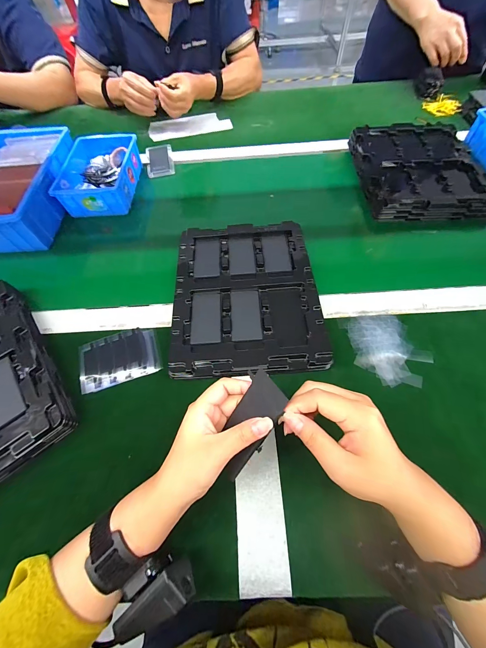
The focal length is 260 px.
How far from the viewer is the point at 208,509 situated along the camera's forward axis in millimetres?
286

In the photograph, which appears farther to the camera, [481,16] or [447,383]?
[481,16]

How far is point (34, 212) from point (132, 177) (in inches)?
8.06

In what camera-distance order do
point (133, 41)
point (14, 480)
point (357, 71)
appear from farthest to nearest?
point (357, 71)
point (133, 41)
point (14, 480)

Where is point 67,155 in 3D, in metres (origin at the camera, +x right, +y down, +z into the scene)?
(-0.381, -0.365, 0.546)

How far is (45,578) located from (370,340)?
1.387 feet

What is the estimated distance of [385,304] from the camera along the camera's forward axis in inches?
15.90

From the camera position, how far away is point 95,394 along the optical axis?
35.2 centimetres

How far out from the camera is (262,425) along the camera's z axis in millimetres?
225

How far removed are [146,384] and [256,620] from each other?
1.037 ft

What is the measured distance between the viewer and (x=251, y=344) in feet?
1.174

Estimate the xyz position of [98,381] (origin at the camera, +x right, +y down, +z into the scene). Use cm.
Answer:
(-20.1, 7.9, 36.1)

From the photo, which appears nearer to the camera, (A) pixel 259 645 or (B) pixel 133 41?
(A) pixel 259 645

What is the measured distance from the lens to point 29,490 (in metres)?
0.301

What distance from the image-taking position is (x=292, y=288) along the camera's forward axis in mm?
398

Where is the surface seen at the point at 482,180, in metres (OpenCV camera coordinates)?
(0.457, -0.275, 0.491)

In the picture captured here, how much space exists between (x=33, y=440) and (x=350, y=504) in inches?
14.04

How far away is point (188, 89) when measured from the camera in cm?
60.9

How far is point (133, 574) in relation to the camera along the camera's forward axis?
22.8 cm

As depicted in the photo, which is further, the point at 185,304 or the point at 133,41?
the point at 133,41

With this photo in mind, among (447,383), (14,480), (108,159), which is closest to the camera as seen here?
(14,480)

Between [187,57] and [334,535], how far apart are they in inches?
44.04

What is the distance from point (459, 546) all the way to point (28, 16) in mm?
1379
